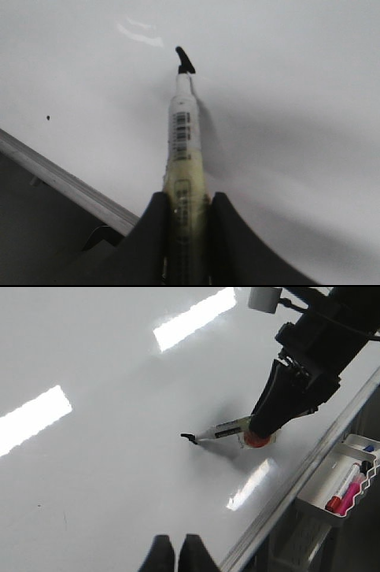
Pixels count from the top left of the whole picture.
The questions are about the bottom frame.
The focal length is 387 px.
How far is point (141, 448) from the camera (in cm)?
39.3
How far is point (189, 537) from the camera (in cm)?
10.8
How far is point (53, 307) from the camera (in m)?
0.422
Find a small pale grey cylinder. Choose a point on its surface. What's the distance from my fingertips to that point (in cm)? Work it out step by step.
Where the fingertips would meet: pixel (175, 562), depth ≈ 11.6 cm
Small pale grey cylinder: pixel (266, 296), depth ≈ 33.2 cm
Forward = object depth − fingertip depth = 33.2 − 11.6 = 21.6 cm
Right of the fingertips ≈ 7.7 cm
Down from the fingertips ≈ -16.6 cm
Straight-line distance = √(forward² + right² + down²) = √(21.6² + 7.7² + (-16.6)²) = 28.3 cm
